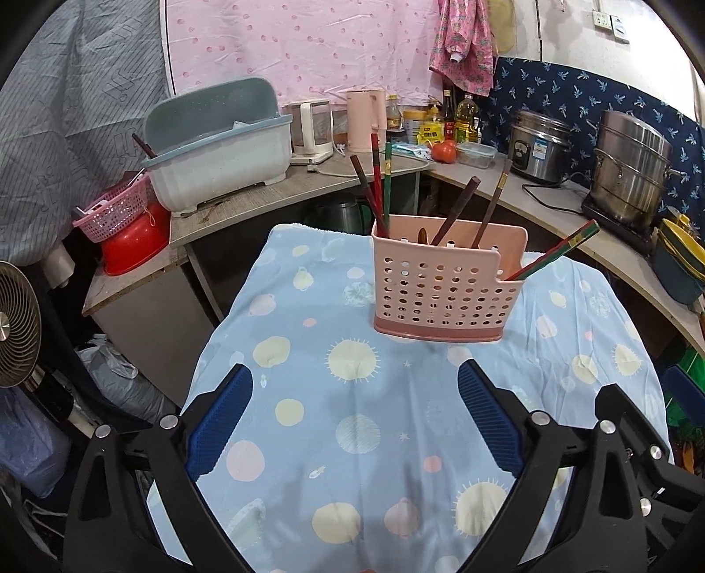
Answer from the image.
Quick check: how far is the point at (235, 350) from the grey-blue dish rack at (220, 146)?
Answer:
Approximately 19.0 inches.
What is the distance between the camera and the point at (449, 271)?
Answer:
10.9 inches from the camera.
Give me the depth of the grey-blue dish rack at (220, 146).
Answer:
It's roughly 20.7 inches from the lens.
Which of the light blue cloth at (353, 423) and the point at (235, 350) is at the greater distance from the camera?
Answer:
Looks like the point at (235, 350).
Would the point at (353, 252) be farther from the viewpoint than the pink perforated utensil holder at (445, 289)?
Answer:
Yes.
What distance is the point at (376, 68) from the camera at?
Answer:
Estimated at 34.1 inches.
